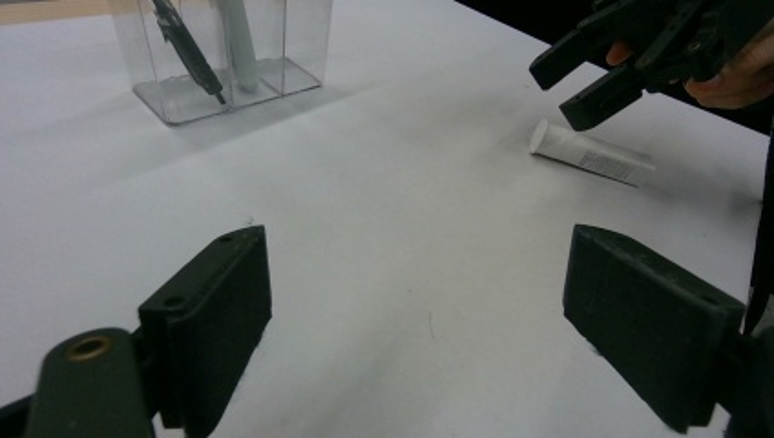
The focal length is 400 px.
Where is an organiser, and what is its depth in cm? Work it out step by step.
Position in the image: (221, 55)
Edge pixels: (126, 62), (325, 62)
Size in the image = 325 − 126 = 199 px
Real size ≈ 13.1 cm
Depth = focal length × real size ÷ size in the image = 400 × 13.1 ÷ 199 = 26.3 cm
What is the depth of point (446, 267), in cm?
21.1
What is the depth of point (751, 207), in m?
0.32
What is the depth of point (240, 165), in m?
0.24
